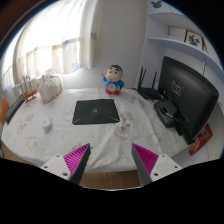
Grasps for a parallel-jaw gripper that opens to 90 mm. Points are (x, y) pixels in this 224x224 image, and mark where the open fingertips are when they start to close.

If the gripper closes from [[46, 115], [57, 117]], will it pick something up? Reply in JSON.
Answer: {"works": false, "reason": "slips"}

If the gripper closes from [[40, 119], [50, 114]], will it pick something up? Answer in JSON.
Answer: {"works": false, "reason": "slips"}

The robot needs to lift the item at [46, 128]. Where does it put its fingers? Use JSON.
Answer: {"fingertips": [[42, 126], [52, 120]]}

